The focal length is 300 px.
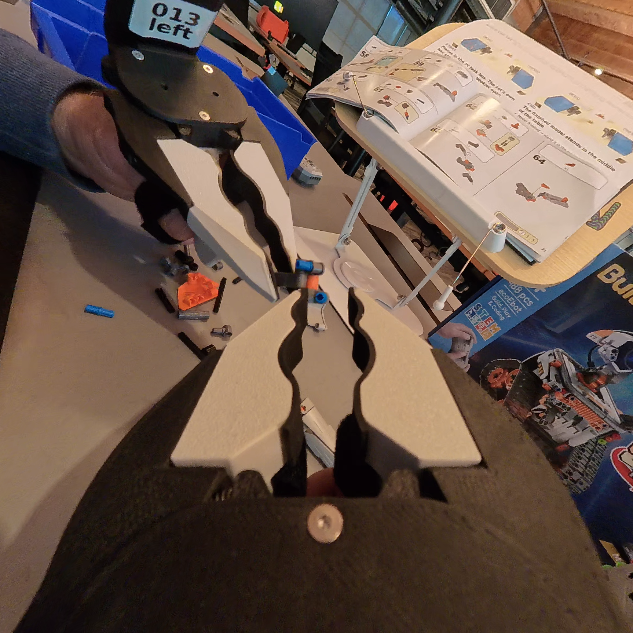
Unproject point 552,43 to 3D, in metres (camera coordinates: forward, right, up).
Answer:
(4.707, 3.858, 4.483)

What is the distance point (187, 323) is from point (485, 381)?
13.56 inches

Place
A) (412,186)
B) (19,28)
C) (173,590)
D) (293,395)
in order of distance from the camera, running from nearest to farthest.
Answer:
(173,590) → (293,395) → (412,186) → (19,28)

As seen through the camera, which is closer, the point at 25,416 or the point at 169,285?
the point at 25,416

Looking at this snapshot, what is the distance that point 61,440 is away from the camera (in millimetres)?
156

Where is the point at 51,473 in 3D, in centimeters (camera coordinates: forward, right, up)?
(14.6, -12.7, -7.5)

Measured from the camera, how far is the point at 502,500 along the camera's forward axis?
0.06 meters

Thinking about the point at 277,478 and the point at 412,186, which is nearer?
the point at 277,478

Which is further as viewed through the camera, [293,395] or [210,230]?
[210,230]

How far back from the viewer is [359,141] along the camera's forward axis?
0.35 metres

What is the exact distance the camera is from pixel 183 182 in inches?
6.24

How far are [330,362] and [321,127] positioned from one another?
2.65m

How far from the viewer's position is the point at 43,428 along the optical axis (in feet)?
0.51

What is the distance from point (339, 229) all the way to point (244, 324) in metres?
0.34

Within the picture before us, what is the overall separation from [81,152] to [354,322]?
23.4 centimetres

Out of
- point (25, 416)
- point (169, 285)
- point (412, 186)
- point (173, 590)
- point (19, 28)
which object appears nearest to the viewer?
point (173, 590)

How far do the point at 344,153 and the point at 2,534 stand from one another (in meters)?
3.04

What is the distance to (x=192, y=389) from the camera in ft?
0.26

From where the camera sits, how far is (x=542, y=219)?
28.0cm

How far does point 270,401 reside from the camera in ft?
0.25

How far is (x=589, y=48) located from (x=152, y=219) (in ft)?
23.02

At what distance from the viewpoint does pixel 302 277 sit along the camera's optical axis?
16.7 cm

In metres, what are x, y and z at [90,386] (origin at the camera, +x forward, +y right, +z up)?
(0.179, -0.132, -0.041)
